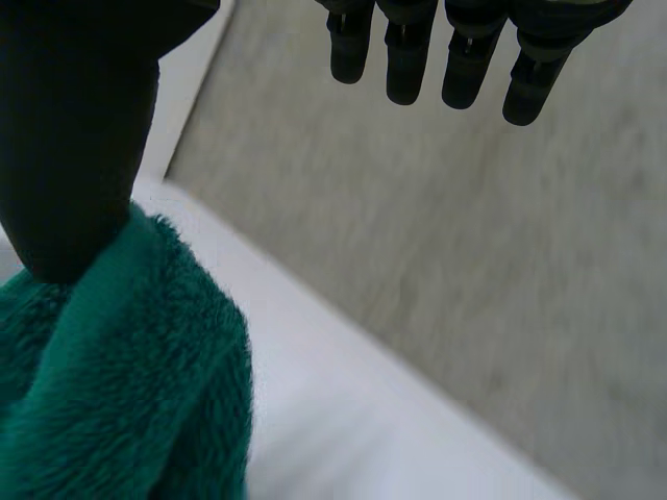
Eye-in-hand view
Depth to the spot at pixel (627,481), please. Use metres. Estimated at 0.522 m.
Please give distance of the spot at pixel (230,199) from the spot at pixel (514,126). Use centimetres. Around 53.6 cm.
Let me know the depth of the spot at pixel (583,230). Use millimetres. Depth: 544 mm.
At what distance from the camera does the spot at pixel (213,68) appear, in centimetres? The depth is 85.6 cm.
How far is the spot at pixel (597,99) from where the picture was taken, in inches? 21.2 in or so.
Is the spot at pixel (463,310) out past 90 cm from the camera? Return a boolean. false
